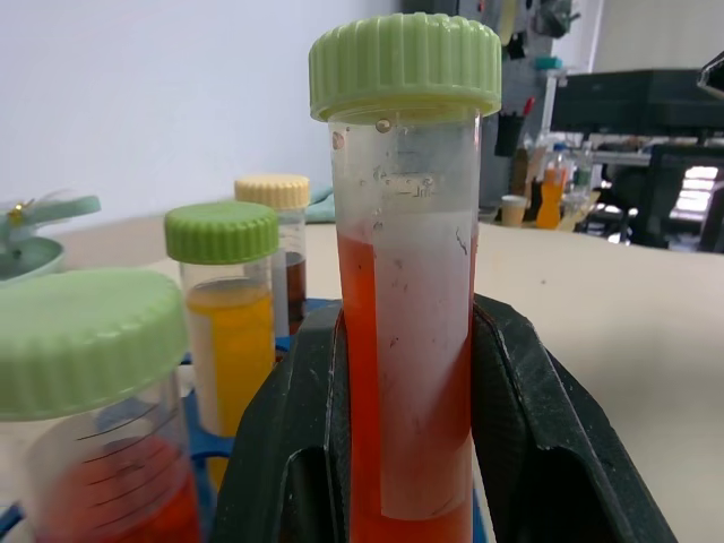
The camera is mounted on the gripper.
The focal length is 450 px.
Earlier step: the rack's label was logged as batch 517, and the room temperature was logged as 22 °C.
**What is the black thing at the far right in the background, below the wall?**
It looks like a piece of dark office furniture or equipment, with a black chair-like shape near it.

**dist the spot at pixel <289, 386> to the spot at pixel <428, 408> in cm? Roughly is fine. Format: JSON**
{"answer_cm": 3}

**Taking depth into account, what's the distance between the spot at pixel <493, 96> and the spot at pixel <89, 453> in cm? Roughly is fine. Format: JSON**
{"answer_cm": 9}

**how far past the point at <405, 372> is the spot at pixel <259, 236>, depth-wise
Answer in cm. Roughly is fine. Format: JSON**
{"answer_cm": 6}

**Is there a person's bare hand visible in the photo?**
No, there is no bare hand in view.

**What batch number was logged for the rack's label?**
Batch 517.

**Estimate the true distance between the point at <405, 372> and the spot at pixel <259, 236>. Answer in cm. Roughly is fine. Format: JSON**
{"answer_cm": 8}

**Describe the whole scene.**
A black gripper holds a clear capped tube of reddish-orange liquid upright over a light-coloured table. More capped tubes with coloured liquids stand in a blue rack to the left, and a cluttered workspace with bottles and a paper cup is in the background.

